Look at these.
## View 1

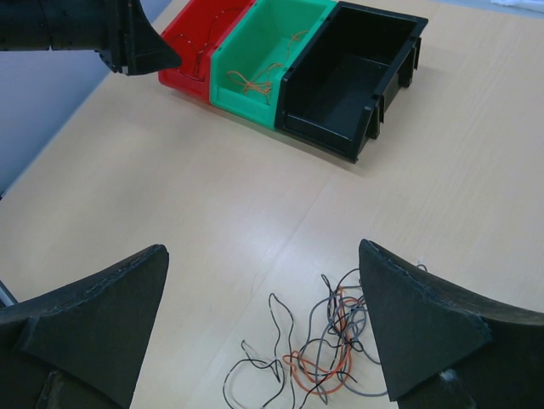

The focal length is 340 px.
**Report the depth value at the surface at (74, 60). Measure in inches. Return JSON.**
{"value_in": 25.1}

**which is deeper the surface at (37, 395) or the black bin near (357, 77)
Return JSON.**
{"value": "black bin near (357, 77)"}

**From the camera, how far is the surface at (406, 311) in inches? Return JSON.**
{"value_in": 3.7}

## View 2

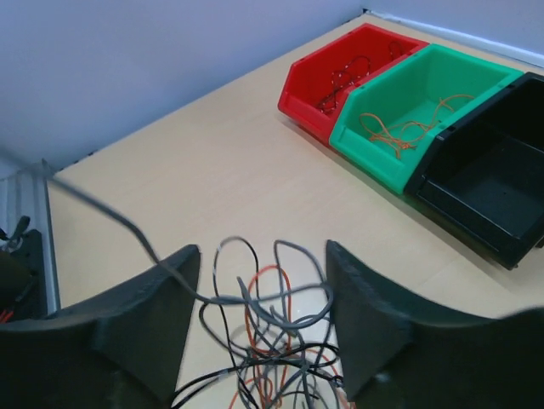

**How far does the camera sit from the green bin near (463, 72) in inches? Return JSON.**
{"value_in": 15.9}

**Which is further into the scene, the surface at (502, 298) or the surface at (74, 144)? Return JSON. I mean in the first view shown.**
{"value": "surface at (74, 144)"}

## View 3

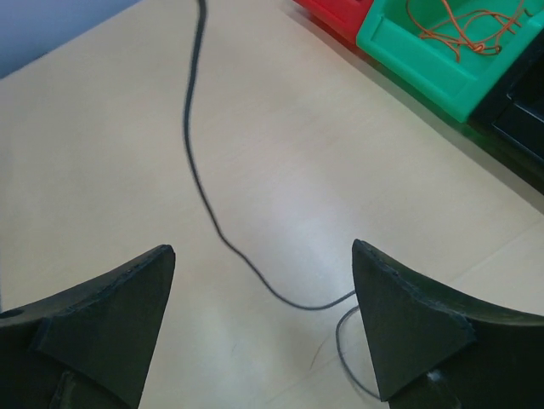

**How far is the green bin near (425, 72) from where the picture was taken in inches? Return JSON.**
{"value_in": 10.0}

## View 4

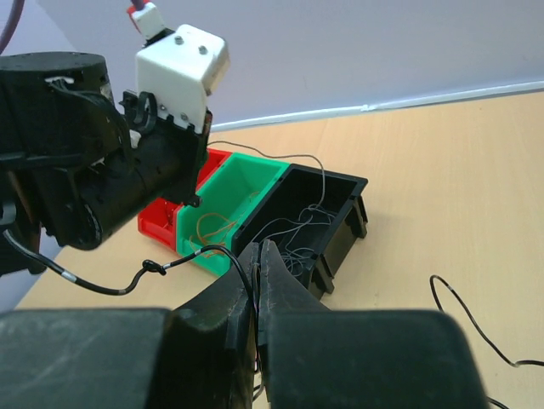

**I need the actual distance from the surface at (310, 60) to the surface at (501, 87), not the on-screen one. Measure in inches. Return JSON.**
{"value_in": 12.7}

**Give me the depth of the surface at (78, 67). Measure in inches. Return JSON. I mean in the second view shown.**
{"value_in": 21.7}

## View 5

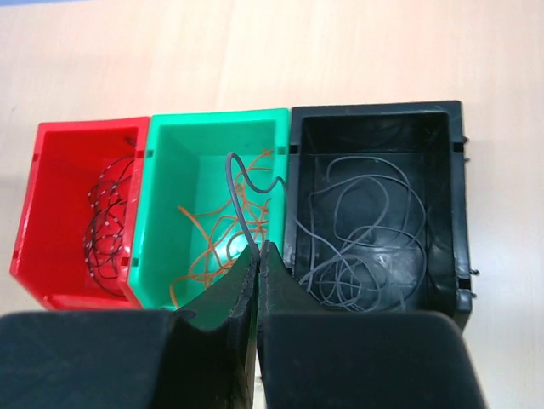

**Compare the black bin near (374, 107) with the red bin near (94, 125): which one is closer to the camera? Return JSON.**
{"value": "black bin"}

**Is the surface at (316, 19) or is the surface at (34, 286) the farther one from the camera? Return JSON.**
{"value": "surface at (316, 19)"}

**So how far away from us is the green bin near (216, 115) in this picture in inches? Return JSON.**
{"value_in": 10.7}

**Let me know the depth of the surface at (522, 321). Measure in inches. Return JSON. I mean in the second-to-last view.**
{"value_in": 12.5}

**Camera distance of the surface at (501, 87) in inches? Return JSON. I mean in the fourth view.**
{"value_in": 21.4}

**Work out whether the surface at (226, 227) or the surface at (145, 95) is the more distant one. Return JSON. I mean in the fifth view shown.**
{"value": "surface at (145, 95)"}

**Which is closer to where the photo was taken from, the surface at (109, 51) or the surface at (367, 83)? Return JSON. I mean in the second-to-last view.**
{"value": "surface at (367, 83)"}

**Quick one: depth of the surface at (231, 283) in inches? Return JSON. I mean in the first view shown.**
{"value_in": 15.8}

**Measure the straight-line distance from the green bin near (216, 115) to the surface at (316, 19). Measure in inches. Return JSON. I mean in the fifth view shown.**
{"value_in": 6.9}

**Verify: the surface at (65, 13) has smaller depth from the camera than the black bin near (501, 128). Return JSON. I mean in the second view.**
{"value": false}

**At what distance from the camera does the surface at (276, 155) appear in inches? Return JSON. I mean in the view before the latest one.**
{"value_in": 25.2}

